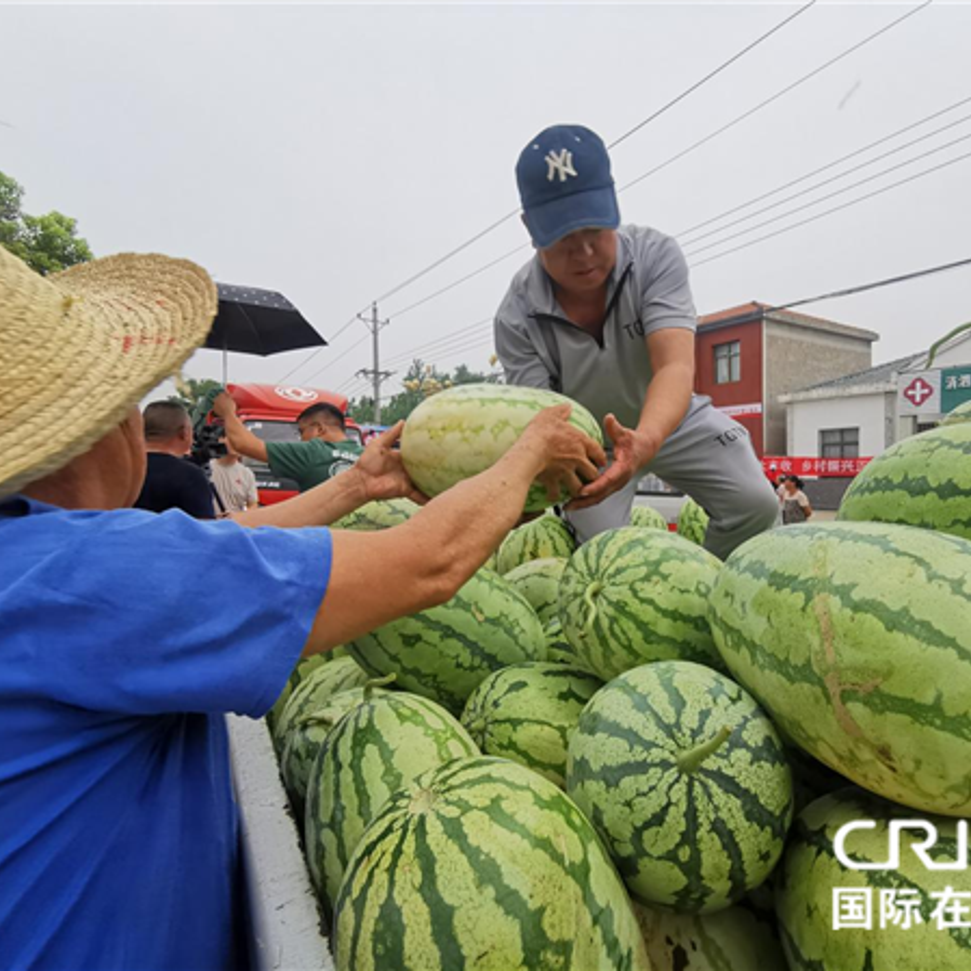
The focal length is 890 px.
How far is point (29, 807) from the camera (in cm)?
69.2
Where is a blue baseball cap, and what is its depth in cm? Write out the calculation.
Pixel: (565, 184)
Endpoints: (565, 126), (565, 234)
Apparent size = 234 − 126 = 108 px
Actual size ≈ 17.8 cm
Distance = focal length × actual size / apparent size = 890 × 17.8 / 108 = 146.7 cm
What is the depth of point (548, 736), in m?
0.960
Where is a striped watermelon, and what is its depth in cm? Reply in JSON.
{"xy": [918, 662], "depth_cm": 74.2}
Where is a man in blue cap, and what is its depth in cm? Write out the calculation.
Pixel: (621, 347)
Endpoints: (530, 143), (716, 554)
Apparent size = √((716 − 530)² + (554 − 143)²) = 451 px
Actual size ≈ 86.1 cm
Distance = focal length × actual size / apparent size = 890 × 86.1 / 451 = 169.9 cm
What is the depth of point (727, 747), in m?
0.813
